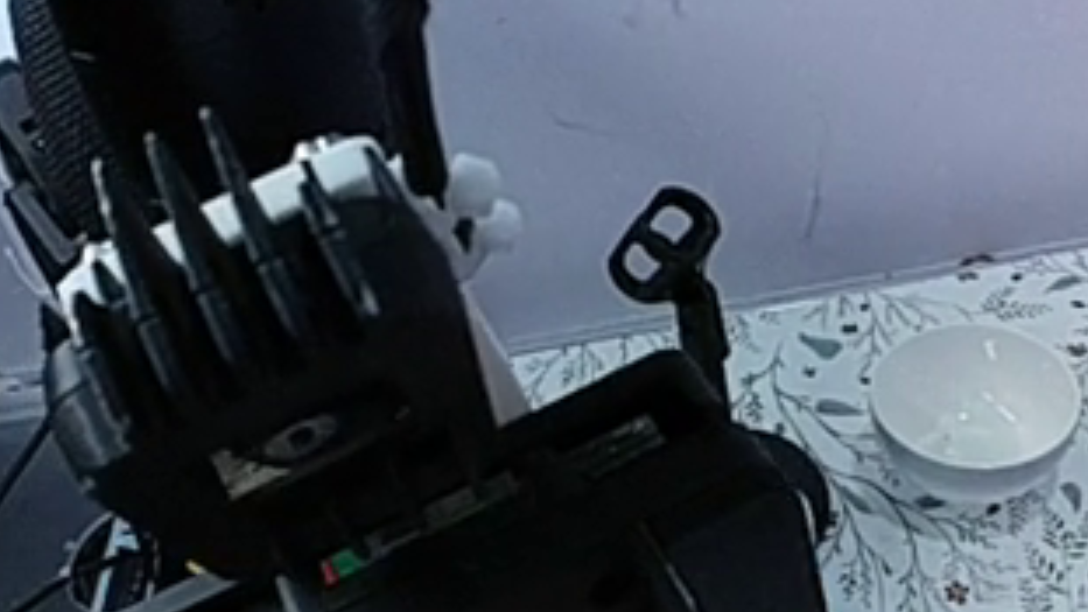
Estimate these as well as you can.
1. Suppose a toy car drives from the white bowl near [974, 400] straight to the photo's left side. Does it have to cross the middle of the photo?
Yes.
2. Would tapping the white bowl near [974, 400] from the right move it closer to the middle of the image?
Yes.
